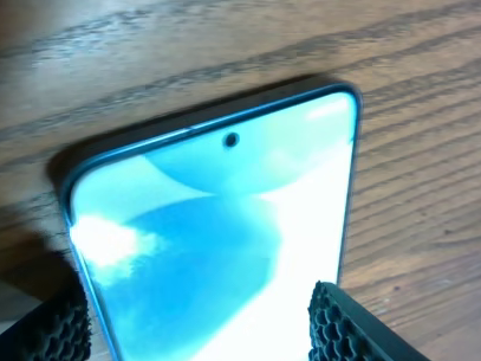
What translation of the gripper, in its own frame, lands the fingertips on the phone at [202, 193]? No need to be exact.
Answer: 0.01 metres to the right, 0.03 metres up, 0.01 metres forward
